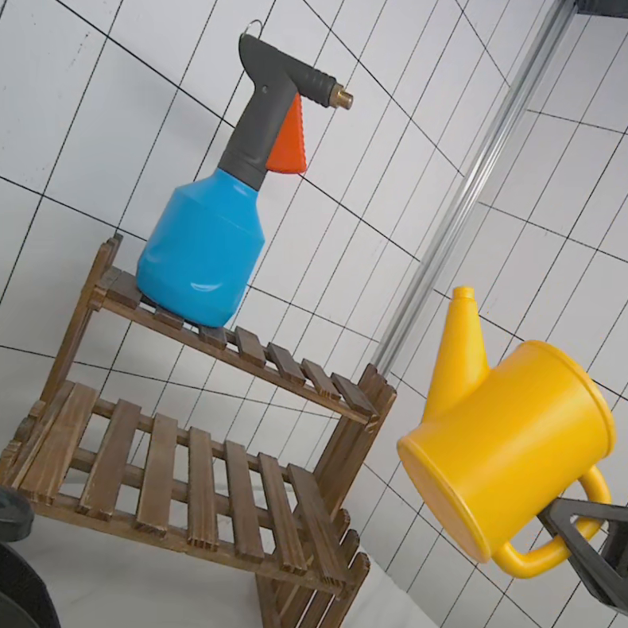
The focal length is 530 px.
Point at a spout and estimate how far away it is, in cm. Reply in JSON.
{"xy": [463, 353], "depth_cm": 37.4}
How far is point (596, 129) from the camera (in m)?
0.827
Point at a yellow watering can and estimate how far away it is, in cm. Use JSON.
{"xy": [516, 432], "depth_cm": 33.2}
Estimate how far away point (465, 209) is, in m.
0.929
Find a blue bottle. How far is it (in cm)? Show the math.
Pixel: (203, 247)
Endpoints: (173, 311), (300, 61)
Span in pixels = sqrt((300 - 173)^2 + (311 - 61)^2) = 280 px
Physical span: about 23.7 cm
Distance from the camera = focal length * physical span / span in pixels = 530 * 23.7 / 280 = 44.9 cm
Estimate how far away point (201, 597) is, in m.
0.588
